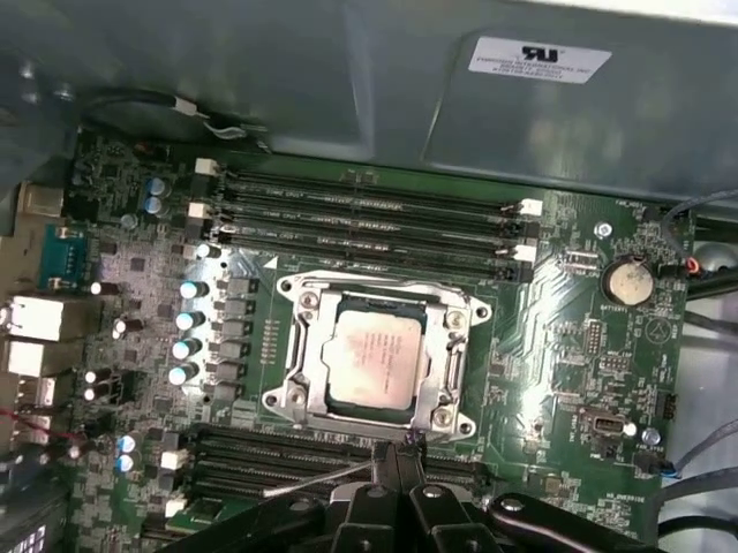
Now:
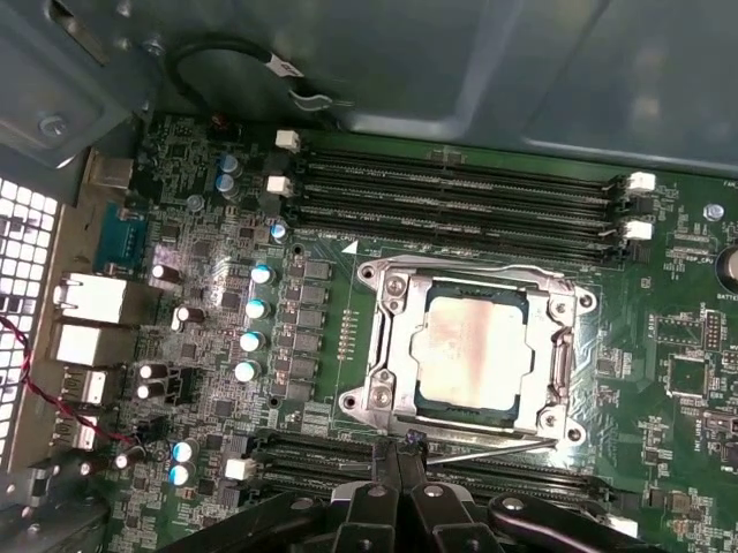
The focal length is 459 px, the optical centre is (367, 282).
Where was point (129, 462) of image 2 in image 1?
[82, 453]
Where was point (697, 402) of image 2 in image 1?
[574, 400]
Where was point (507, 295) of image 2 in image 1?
[410, 308]
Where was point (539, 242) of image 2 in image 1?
[441, 259]
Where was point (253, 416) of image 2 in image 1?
[188, 412]
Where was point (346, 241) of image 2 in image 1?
[267, 257]
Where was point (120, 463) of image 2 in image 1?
[73, 454]
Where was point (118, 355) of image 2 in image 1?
[65, 362]
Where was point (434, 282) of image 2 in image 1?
[344, 296]
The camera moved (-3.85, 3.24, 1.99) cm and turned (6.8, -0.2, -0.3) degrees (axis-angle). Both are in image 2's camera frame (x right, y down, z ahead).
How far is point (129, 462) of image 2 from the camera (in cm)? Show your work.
Match in image 1: (82, 453)
Lens distortion: small
Without the rotation = (82, 453) rotated by (-6.8, 0.2, 0.3) degrees = (68, 516)
Disparity in x = 68 - 129 = -61 px
Pixels from centre = 68 - 367 = -299 px
Depth = (focal length * move right - pixels from centre * move ahead) / disparity = (459 * (-3.85) - (-299) * 1.99) / (-61) = (-1767.15 - (-595.01)) / (-61) = -1172.14 / (-61) = 19.2 cm
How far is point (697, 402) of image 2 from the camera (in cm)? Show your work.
Match in image 1: (574, 400)
Lens distortion: small
Without the rotation = (574, 400) rotated by (-6.8, 0.2, 0.3) degrees = (583, 462)
Disparity in x = 583 - 697 = -114 px
Pixels from centre = 583 - 367 = 216 px
Depth = (focal length * move right - pixels from centre * move ahead) / disparity = (459 * (-3.85) - 216 * 1.99) / (-114) = (-1767.15 - 429.84) / (-114) = -2196.99 / (-114) = 19.3 cm
